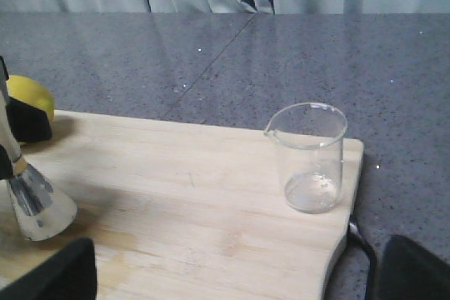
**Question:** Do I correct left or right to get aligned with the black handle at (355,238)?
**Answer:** Confirmed: right.

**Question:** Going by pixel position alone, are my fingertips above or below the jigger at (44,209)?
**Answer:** The fingertips appear below the jigger at (44,209) in the picture.

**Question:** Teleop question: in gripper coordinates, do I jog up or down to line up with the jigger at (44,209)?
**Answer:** In the gripper frame, the vertical direction toward the jigger at (44,209) is down.

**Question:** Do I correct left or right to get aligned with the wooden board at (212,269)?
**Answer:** Confirmed: left.

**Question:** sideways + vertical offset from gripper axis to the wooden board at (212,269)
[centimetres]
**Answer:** You'd move 1.9cm to the left and 8.4cm down.

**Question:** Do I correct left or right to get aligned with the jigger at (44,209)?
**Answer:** Confirmed: left.

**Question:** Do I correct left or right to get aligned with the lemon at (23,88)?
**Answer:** Confirmed: left.

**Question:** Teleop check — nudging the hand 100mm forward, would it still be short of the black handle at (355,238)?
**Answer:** yes

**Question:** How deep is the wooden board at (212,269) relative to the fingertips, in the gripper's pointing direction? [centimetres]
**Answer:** About 11.3cm, forward only.

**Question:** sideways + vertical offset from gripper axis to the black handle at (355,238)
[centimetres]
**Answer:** Move the gripper 7.3cm to the right and 7.4cm down.

